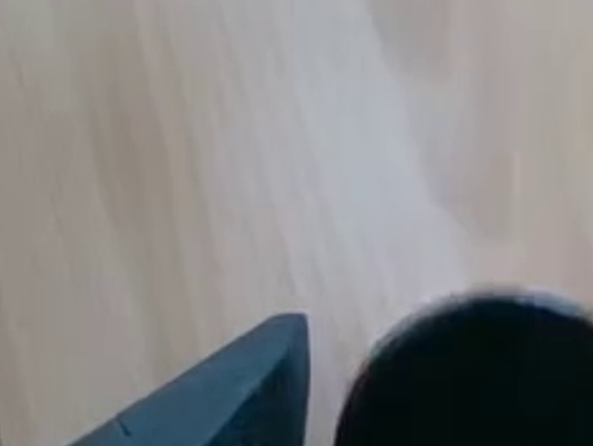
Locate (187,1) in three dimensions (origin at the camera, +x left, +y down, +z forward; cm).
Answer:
(3.0, -6.3, 24.0)

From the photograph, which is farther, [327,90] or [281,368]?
[327,90]

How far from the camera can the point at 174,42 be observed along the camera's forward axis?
0.780 ft

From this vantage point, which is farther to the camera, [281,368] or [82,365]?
[82,365]

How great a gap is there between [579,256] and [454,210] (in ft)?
0.12

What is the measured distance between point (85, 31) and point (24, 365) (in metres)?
0.09

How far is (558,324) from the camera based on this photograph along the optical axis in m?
0.10

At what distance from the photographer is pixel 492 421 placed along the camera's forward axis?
101 mm

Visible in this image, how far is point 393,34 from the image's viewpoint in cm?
23.0

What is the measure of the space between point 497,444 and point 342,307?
11.7cm

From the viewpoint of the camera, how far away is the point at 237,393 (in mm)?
82

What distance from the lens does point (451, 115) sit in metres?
0.22

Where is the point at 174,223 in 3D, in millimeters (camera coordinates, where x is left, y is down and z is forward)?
(31, 0, 227)

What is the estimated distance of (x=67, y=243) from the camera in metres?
0.23

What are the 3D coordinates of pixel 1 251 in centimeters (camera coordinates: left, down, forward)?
(7.6, 0.7, 23.2)

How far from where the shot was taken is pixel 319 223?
0.22 m

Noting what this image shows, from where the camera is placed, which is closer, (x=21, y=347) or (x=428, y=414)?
(x=428, y=414)

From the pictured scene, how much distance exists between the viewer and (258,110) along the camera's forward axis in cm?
23.1

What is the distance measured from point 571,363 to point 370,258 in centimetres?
11.8

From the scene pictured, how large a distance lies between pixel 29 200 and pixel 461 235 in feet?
0.38

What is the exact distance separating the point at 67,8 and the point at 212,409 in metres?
0.19
